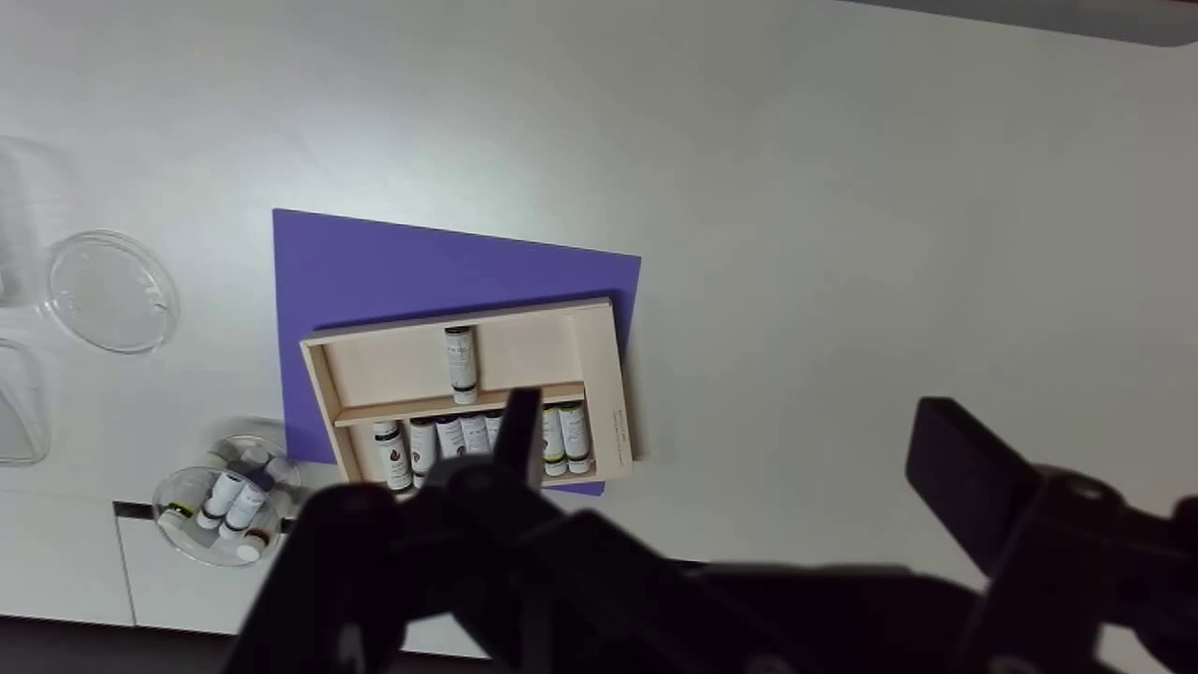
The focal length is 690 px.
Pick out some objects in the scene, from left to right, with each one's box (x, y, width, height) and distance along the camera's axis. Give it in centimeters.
- clear plastic container: [0, 339, 50, 126]; 68.9 cm
- clear round lid: [47, 230, 132, 124]; 63.2 cm
- clear glass bowl: [152, 466, 133, 101]; 67.7 cm
- small white tube: [157, 470, 60, 59]; 65.5 cm
- small white tube: [197, 473, 48, 57]; 66.1 cm
- small white tube: [218, 482, 49, 57]; 66.5 cm
- small white tube: [235, 486, 59, 77]; 65.5 cm
- purple sheet: [273, 210, 367, 253]; 62.5 cm
- wooden box: [300, 298, 332, 188]; 66.2 cm
- small white tube: [373, 420, 39, 71]; 67.1 cm
- small white tube: [410, 418, 27, 69]; 66.4 cm
- small white tube: [436, 417, 30, 43]; 66.4 cm
- small white tube: [445, 327, 32, 77]; 62.8 cm
- small white tube: [460, 414, 31, 41]; 66.4 cm
- small white tube: [559, 403, 33, 71]; 65.7 cm

